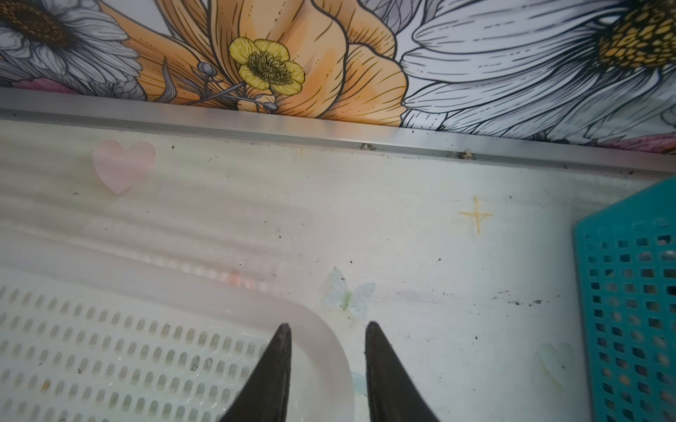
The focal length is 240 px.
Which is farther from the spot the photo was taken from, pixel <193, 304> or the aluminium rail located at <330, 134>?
the aluminium rail located at <330, 134>
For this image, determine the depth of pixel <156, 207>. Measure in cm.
20.3 cm
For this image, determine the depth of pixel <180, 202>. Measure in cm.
20.7 cm
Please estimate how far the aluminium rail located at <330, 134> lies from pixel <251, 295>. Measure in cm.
16.3 cm
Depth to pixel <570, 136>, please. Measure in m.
0.271 m
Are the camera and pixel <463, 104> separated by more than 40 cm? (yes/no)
no
